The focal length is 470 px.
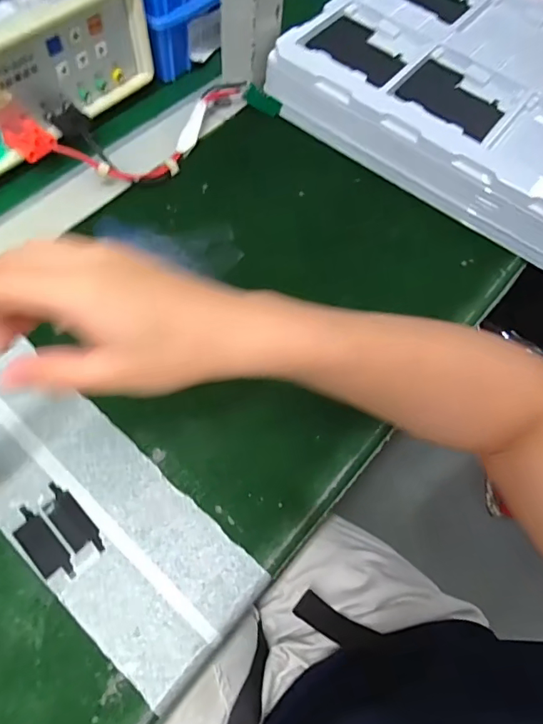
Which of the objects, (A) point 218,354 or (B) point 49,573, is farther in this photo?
(B) point 49,573

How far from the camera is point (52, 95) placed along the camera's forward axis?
1.294ft

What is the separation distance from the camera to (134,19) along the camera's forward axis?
0.40 meters

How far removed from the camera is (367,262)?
39.1 cm

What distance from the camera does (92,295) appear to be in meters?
0.20

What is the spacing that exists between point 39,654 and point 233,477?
145 millimetres

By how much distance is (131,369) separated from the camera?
0.21 m

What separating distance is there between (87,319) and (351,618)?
1.251 feet

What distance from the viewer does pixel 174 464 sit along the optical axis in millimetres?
318

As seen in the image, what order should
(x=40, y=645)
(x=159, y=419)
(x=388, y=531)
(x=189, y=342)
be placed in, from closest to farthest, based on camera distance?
(x=189, y=342)
(x=40, y=645)
(x=159, y=419)
(x=388, y=531)

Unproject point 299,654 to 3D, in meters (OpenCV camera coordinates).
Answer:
(0.025, 0.265, 0.430)

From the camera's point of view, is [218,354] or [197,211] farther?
[197,211]

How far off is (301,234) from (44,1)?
0.844 feet

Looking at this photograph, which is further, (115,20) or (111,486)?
(115,20)

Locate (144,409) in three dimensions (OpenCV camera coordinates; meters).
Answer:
(-0.089, 0.033, 0.332)

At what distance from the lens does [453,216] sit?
0.42m

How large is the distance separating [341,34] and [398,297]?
0.28 metres

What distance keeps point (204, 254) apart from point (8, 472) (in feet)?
0.70

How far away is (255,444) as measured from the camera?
0.33 m

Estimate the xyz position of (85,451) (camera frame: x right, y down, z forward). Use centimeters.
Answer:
(-12.5, 6.0, 31.8)

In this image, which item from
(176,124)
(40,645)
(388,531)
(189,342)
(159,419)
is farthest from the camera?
(388,531)

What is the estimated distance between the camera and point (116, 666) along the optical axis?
267 mm

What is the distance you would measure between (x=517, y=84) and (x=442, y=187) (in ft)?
0.41
